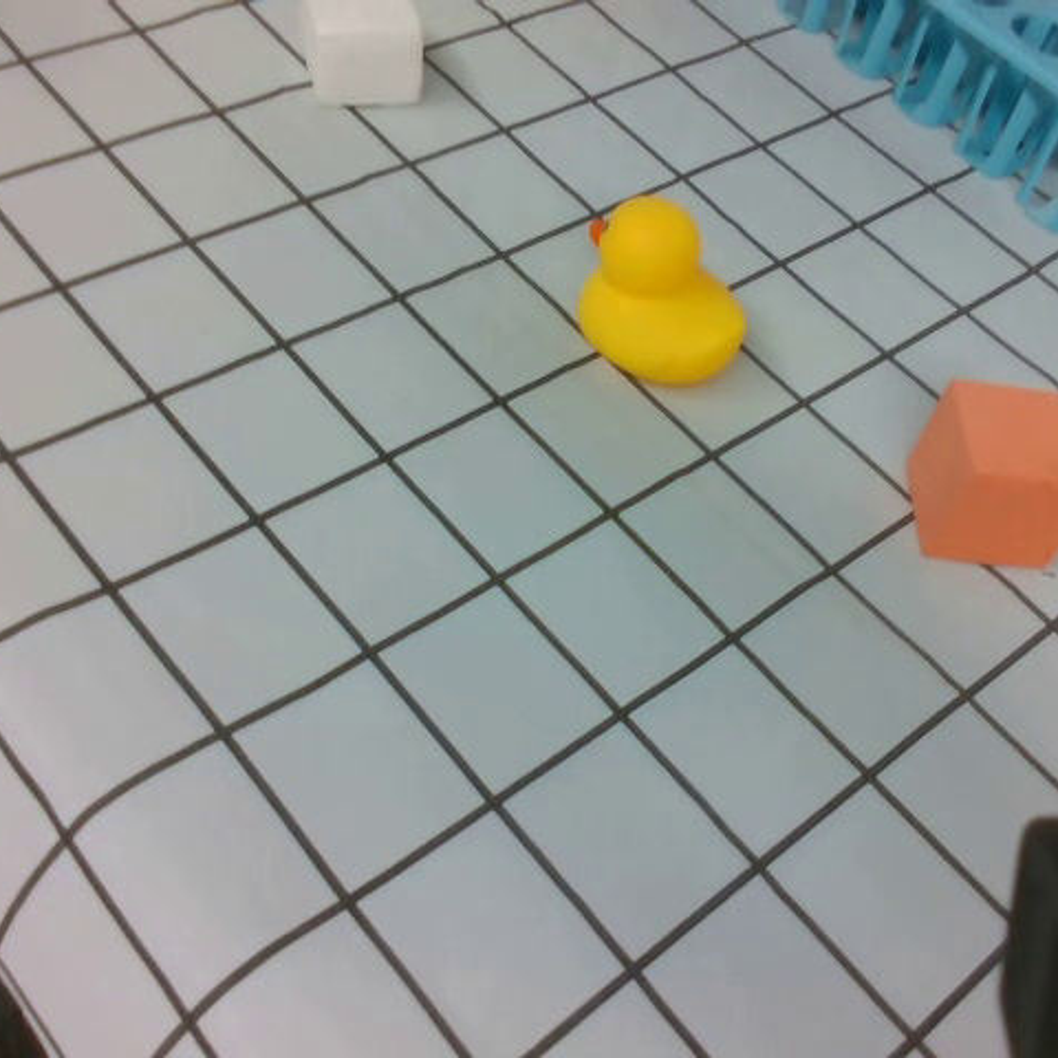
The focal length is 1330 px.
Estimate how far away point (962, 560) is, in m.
0.38
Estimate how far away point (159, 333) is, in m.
0.38
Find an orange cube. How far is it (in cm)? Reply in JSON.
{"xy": [1003, 472], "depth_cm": 35.5}
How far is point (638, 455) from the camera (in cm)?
38.4
